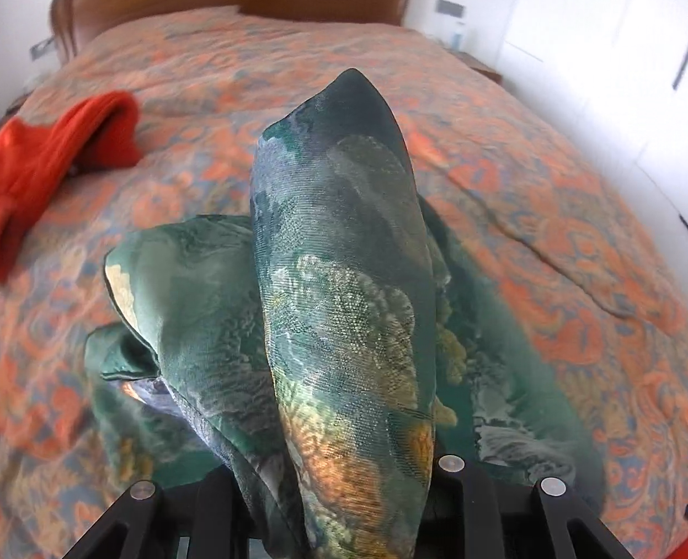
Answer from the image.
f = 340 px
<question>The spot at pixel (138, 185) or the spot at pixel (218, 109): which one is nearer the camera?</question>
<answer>spot at pixel (138, 185)</answer>
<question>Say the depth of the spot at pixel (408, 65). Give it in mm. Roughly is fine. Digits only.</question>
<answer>825</answer>
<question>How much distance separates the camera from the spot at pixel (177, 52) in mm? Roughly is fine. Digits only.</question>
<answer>823</answer>
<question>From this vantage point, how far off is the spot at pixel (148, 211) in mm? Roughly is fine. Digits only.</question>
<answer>346</answer>
